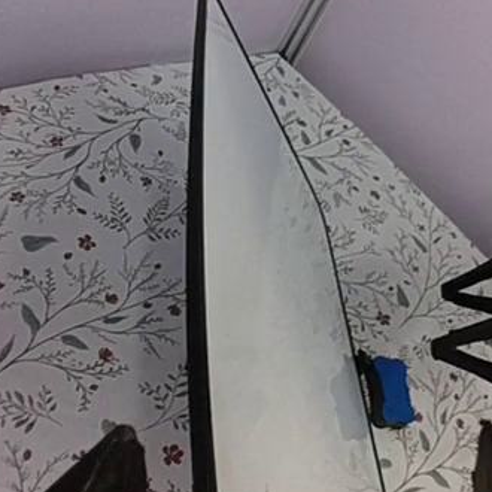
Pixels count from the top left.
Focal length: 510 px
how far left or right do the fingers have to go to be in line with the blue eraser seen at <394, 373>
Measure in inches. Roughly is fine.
3 in to the right or so.
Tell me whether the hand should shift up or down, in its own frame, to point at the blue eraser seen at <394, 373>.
Move the gripper down.
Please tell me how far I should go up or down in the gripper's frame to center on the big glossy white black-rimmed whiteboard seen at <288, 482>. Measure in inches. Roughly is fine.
It's 4 in down.
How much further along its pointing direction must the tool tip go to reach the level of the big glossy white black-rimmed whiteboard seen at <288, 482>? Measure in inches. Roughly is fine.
Around 2 in forward.
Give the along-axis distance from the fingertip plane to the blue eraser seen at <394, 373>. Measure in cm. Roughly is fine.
Something like 28 cm.
